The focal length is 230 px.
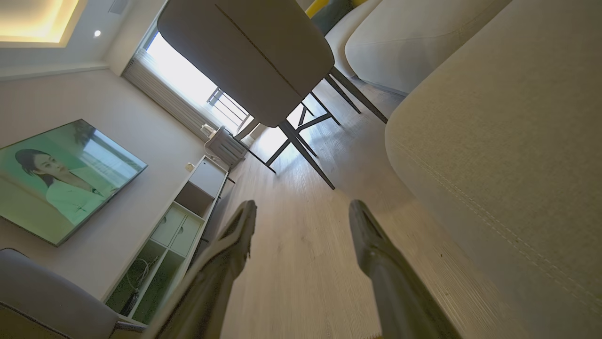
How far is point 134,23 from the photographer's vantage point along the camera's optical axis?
129.44 inches

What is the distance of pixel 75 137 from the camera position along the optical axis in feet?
7.023

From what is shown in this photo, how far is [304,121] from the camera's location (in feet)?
7.026

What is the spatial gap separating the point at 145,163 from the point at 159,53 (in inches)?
77.63

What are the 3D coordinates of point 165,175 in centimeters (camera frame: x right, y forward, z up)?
(-161.1, 277.0, -8.8)

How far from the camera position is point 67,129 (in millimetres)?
2126

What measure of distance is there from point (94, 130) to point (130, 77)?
160.2cm

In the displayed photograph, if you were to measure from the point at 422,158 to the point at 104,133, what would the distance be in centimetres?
324.6

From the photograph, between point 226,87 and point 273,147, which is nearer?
point 226,87

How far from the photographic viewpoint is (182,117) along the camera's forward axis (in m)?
3.792

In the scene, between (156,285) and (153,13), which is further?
(153,13)

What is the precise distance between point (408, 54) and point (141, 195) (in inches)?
102.43

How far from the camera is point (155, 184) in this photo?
2.559 metres

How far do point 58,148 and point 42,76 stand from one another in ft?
4.048

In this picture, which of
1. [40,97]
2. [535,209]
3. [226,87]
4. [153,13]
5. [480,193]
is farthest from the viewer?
[153,13]

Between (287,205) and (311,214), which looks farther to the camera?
(287,205)

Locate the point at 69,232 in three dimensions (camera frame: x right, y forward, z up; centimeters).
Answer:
(-162.9, 157.8, -45.4)

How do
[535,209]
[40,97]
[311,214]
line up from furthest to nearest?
1. [40,97]
2. [311,214]
3. [535,209]

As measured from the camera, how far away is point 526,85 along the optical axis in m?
0.253

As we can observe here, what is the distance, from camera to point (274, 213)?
1.515 m

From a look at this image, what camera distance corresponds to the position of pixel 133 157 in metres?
2.482

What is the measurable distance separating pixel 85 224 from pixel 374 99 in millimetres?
2328

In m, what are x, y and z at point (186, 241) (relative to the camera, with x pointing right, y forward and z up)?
(-0.919, 1.876, -0.591)
